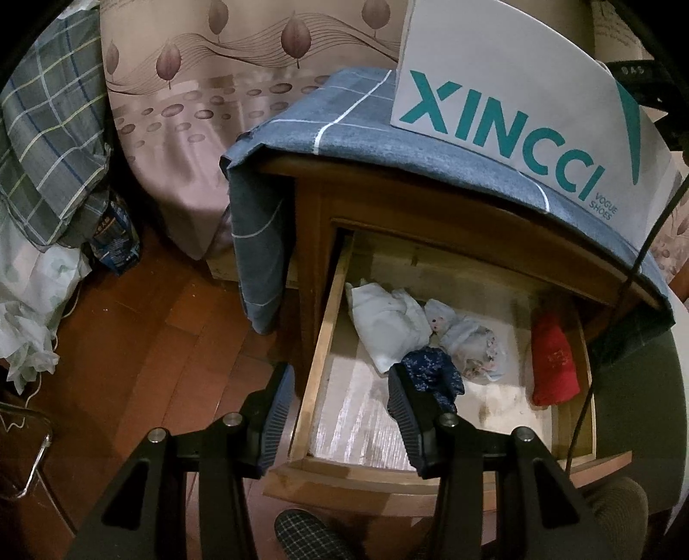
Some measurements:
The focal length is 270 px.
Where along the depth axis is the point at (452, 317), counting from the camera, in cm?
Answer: About 30.5 centimeters from the camera.
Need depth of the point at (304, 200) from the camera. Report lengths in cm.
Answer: That's 19.3 centimeters.
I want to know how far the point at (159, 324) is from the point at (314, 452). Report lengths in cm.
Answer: About 53.5 centimeters, straight-line.
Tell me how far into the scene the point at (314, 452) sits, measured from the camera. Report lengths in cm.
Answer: Close to 22.9 centimeters.
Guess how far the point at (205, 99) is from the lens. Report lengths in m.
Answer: Maybe 0.349 meters.
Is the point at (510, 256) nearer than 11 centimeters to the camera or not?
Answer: No
